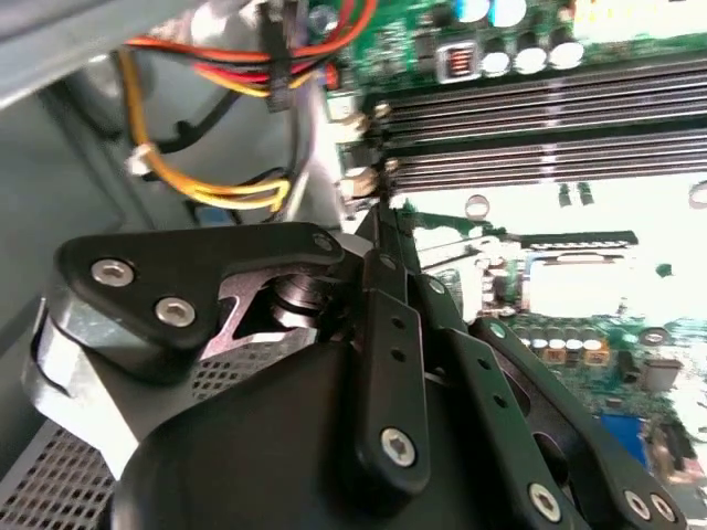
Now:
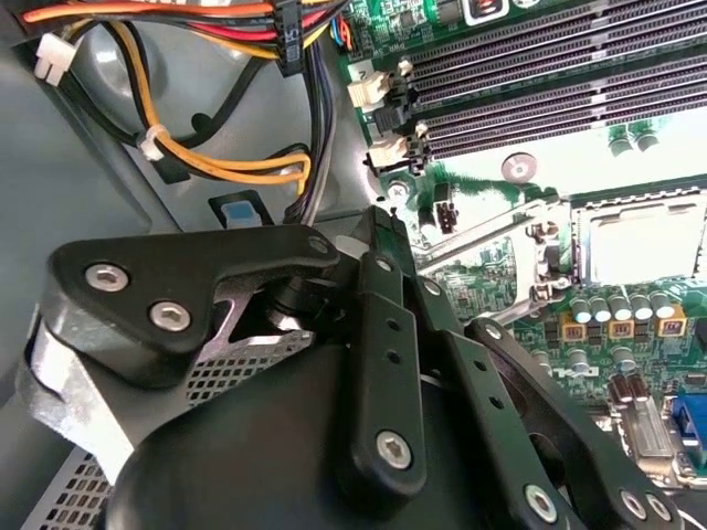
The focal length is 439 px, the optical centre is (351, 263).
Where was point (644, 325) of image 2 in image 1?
[575, 353]
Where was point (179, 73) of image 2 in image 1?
[167, 83]
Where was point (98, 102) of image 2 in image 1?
[83, 99]
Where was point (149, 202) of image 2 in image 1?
[125, 197]
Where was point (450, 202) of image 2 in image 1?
[412, 230]
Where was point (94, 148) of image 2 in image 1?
[74, 143]
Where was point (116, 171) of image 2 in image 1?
[95, 166]
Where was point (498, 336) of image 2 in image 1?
on the gripper
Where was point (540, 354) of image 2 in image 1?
hidden
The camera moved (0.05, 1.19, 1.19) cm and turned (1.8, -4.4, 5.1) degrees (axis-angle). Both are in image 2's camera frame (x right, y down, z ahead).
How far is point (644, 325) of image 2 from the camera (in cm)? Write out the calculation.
Match in image 1: (575, 353)
Lens distortion: small
Without the rotation = (575, 353) rotated by (-1.8, 4.4, -5.1) degrees = (629, 349)
Shift in y = 349 - 325 = 24 px
Pixels from centre = 349 - 263 = 86 px
Depth = (focal length * move down - pixels from centre * move ahead) / shift = (439 * 1.19 - 86 * 1.19) / 24 = (522.41 - 102.34) / 24 = 420.07 / 24 = 17.5 cm
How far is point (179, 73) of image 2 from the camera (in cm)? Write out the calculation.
Match in image 1: (167, 83)
Lens distortion: small
Without the rotation = (167, 83) rotated by (-1.8, 4.4, -5.1) degrees = (193, 119)
Shift in y = 119 - 73 = 46 px
Pixels from centre = 119 - 263 = -144 px
Depth = (focal length * move down - pixels from centre * move ahead) / shift = (439 * 1.19 - (-144) * 1.19) / 46 = (522.41 - (-171.36)) / 46 = 693.77 / 46 = 15.1 cm
